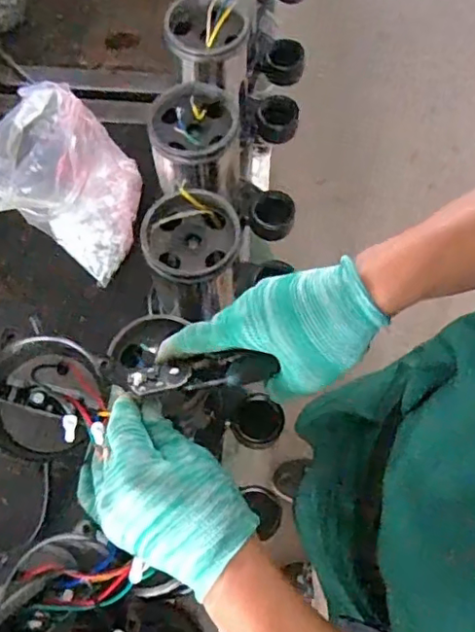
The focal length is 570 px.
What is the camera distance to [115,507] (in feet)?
1.190

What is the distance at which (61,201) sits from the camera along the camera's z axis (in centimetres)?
63.1

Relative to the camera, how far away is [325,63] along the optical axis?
1.663 meters

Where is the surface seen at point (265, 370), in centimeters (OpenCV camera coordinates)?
(2.1, 4.2, 43.3)

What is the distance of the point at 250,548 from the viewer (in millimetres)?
370

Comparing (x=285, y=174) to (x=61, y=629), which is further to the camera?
(x=285, y=174)

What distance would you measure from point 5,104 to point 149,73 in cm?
20.8

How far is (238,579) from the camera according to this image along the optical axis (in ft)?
1.166

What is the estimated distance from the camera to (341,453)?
466 millimetres

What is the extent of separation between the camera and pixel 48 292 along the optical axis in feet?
2.283

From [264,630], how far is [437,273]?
257mm

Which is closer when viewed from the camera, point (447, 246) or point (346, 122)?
point (447, 246)

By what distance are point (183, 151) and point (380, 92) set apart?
4.361ft

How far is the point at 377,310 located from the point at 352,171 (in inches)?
51.48

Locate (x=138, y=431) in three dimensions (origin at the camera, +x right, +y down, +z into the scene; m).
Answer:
(-0.067, 0.078, 0.385)

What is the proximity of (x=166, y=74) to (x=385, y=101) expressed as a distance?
1.071m

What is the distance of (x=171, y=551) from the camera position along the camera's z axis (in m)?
0.363

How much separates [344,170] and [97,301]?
3.646 feet

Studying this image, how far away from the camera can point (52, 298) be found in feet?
2.276

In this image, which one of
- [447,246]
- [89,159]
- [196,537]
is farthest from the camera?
[89,159]

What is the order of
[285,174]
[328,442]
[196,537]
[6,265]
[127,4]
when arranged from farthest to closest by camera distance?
[285,174], [127,4], [6,265], [328,442], [196,537]

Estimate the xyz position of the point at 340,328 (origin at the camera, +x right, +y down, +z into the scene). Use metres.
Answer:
(0.072, 0.009, 0.406)

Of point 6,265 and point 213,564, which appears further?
point 6,265
